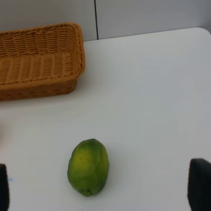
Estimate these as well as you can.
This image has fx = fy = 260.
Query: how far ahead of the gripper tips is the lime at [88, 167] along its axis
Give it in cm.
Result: 20.3
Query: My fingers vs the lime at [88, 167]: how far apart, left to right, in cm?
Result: 0.4 to the left
